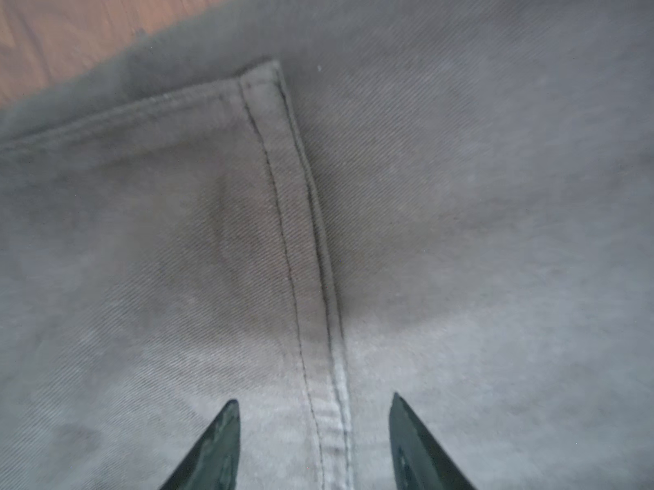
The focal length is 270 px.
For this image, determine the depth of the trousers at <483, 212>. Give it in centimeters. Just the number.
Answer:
12.0
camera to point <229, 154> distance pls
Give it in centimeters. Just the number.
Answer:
11.7
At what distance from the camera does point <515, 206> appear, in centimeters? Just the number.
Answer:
11.9
